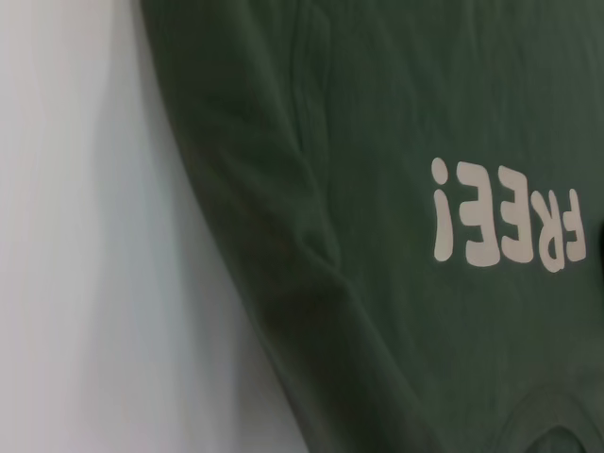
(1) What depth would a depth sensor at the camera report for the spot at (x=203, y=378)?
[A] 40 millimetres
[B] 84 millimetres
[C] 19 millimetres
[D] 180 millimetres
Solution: [D]
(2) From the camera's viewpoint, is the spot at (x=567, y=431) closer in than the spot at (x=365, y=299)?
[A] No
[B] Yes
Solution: [A]
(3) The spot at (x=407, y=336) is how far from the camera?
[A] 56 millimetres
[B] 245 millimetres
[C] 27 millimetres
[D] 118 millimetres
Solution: [B]
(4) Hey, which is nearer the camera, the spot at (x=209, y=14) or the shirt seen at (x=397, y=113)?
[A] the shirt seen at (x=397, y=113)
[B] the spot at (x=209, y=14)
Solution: [B]
